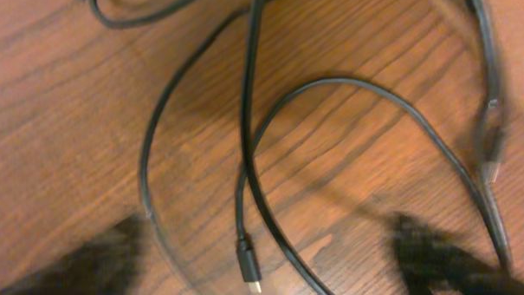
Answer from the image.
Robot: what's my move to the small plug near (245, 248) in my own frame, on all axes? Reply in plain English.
9 mm to the left, 67 mm down and 61 mm forward to get there.
